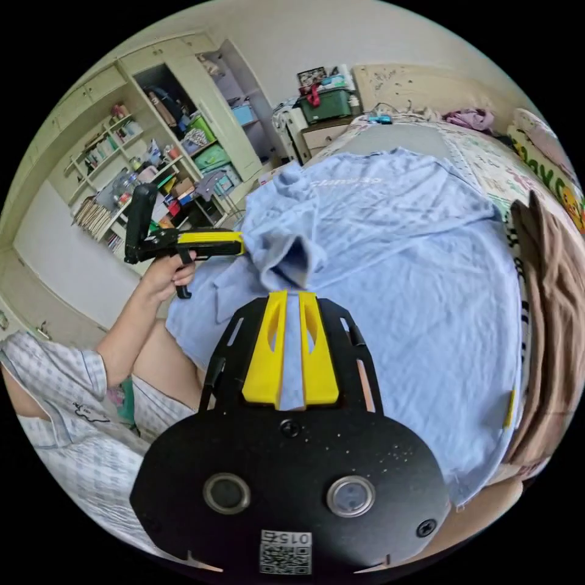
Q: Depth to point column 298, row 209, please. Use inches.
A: about 16.8 in
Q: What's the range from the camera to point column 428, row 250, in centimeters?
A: about 22.4 cm
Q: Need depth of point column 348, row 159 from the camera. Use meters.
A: about 0.524 m
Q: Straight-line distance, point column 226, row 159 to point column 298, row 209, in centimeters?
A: about 260.8 cm
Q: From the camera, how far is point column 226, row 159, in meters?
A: about 2.012 m
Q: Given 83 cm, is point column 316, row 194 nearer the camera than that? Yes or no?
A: yes
